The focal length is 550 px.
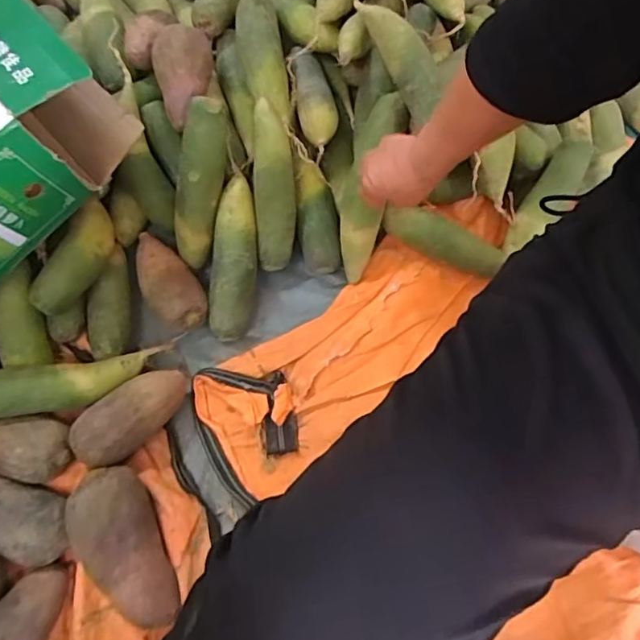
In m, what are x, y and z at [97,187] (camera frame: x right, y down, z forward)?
(-0.268, -0.162, 0.659)

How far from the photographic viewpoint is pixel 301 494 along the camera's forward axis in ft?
0.995

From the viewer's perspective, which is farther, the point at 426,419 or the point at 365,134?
the point at 365,134

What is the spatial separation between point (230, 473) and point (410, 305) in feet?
1.023

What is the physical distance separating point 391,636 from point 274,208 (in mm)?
539

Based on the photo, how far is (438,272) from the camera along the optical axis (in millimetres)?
764

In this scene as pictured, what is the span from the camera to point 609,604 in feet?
1.932

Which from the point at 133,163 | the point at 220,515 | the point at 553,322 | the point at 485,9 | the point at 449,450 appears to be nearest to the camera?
the point at 449,450

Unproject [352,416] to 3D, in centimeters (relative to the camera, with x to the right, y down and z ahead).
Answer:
(4.1, 11.9, 71.1)

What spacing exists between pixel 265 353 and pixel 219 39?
469 mm

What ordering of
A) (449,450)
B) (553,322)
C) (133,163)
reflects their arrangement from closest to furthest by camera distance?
(449,450)
(553,322)
(133,163)

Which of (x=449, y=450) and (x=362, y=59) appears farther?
(x=362, y=59)

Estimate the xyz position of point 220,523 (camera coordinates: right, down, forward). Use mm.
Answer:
(-114, 230, 666)

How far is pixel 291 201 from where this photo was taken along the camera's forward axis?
0.717 metres

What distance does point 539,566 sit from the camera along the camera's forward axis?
1.011 feet

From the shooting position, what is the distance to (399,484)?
29.9cm

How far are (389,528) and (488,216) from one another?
1.967 ft

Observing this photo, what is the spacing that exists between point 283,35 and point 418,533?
713 mm

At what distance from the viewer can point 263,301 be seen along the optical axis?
77.0 cm

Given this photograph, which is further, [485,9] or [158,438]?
[485,9]

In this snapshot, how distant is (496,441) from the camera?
0.311 metres

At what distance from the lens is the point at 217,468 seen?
673mm

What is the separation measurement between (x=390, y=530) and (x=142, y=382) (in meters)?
0.457
